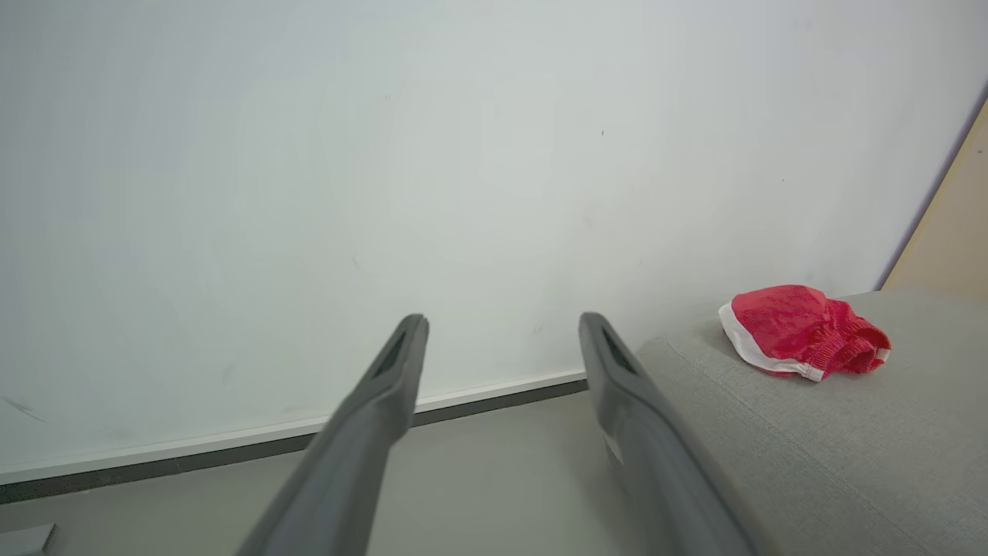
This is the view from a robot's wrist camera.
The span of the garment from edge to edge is 112 millimeters.
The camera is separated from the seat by 407 millimeters.
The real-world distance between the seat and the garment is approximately 143 millimeters.
